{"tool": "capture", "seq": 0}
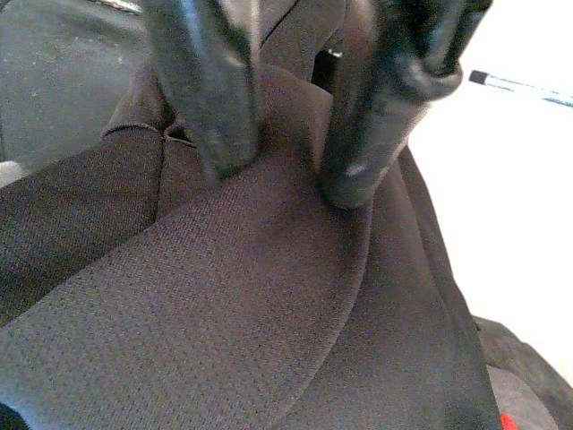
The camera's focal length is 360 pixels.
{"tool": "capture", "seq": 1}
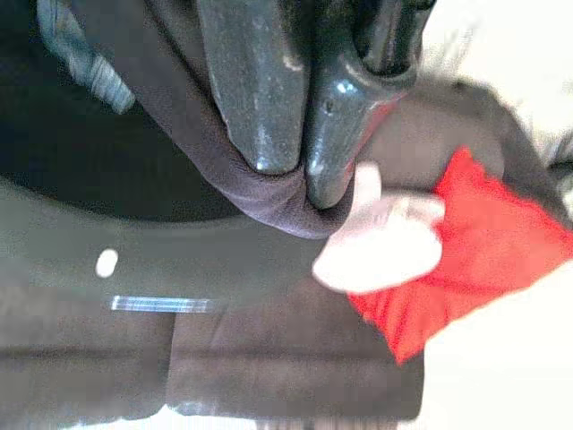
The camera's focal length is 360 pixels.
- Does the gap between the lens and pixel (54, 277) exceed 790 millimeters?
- no
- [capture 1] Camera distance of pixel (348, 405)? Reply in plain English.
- It's 1014 millimeters away.
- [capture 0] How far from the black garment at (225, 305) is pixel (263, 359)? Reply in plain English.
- ~13 millimeters
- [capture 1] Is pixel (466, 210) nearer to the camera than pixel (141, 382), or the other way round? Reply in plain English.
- The nearer one is pixel (466, 210).
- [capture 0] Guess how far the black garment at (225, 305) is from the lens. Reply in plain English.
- 71 millimeters.
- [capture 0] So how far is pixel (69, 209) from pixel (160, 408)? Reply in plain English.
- The distance is about 46 millimeters.
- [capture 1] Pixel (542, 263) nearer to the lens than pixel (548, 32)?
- yes
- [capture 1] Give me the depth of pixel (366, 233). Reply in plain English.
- About 670 millimeters.
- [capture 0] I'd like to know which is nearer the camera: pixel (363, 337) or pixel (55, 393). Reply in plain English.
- Pixel (55, 393) sits closer.
